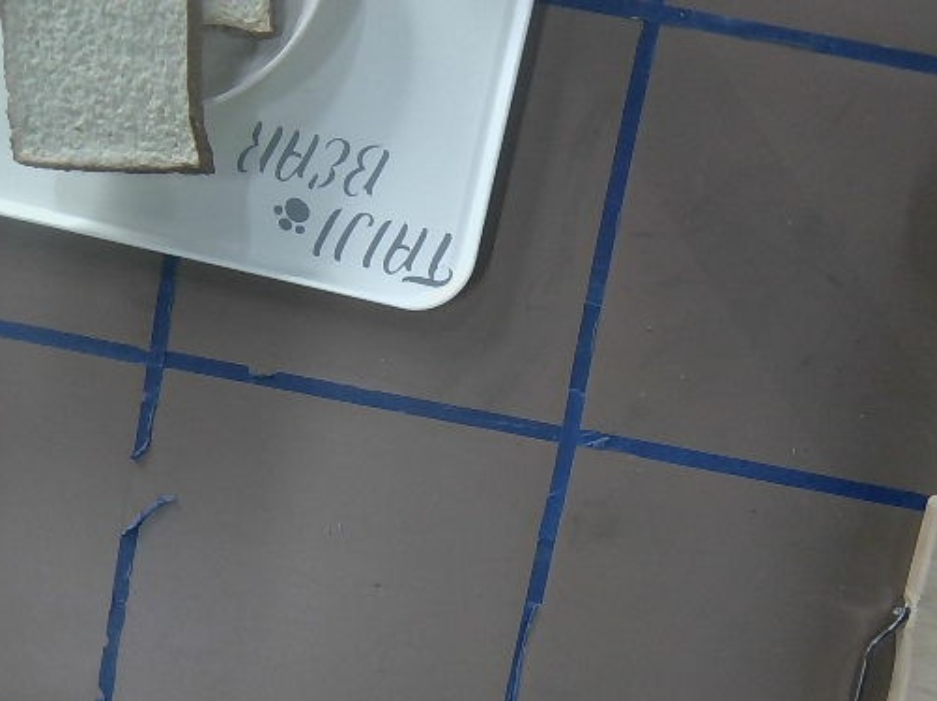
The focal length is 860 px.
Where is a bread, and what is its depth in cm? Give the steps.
Pixel: (101, 73)
Edges: (8, 85), (197, 85)
Size in pixels = 197 - 8 = 189 px
Actual size ≈ 9.7 cm
Depth = focal length * actual size / size in pixels = 860 * 9.7 / 189 = 44.1 cm
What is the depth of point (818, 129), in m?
0.481
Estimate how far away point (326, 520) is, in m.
0.511
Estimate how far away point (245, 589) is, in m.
0.517
